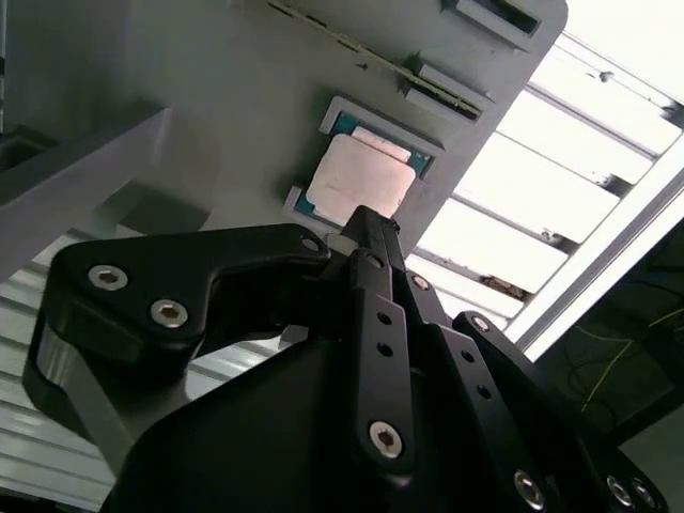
am i right that point (115, 456) is further from camera than the cpu near (358, 180)
(yes/no)
Answer:
no
Report the depth value at point (542, 215).
Answer:
23.0cm
At what distance from the camera does point (158, 144) appear?
Answer:
20.9cm
